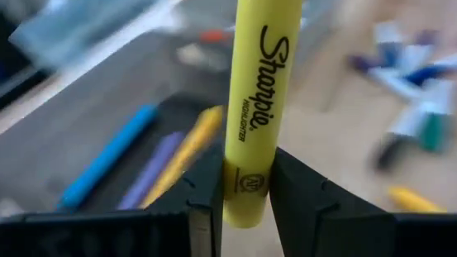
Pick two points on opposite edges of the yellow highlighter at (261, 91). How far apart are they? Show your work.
Real span ≈ 1.6 cm
Edge pixels: (230, 88), (286, 95)
Apparent span = √((286 − 230)² + (95 − 88)²) = 56 px
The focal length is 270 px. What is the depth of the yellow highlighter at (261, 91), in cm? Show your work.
Depth = focal length × real span / apparent span = 270 × 1.6 / 56 = 7.7 cm
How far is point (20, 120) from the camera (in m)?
0.216
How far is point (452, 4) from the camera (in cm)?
34.1
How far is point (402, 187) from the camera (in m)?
0.198
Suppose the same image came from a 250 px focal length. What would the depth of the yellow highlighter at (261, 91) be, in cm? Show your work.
Depth = focal length × real span / apparent span = 250 × 1.6 / 56 = 7.1 cm
